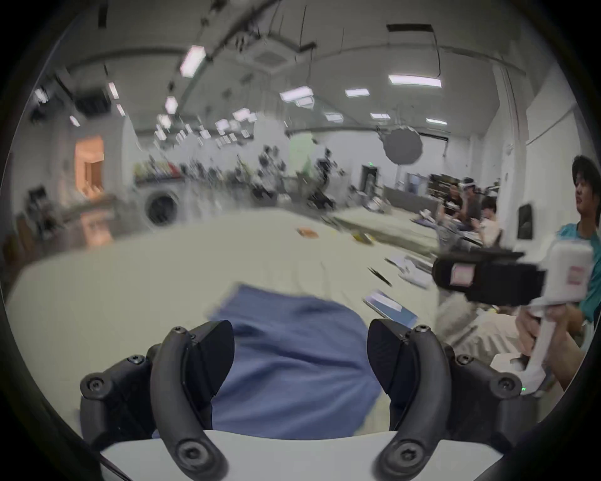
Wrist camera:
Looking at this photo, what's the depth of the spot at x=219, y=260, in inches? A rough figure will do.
23 in.
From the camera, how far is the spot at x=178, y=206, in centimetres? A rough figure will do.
168 cm.
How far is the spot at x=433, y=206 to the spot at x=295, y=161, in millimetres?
4474 mm.
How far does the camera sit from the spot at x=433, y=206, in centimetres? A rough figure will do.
251 cm.
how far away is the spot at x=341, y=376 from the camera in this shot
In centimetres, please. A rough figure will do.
25 cm.
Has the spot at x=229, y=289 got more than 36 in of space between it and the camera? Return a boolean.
False
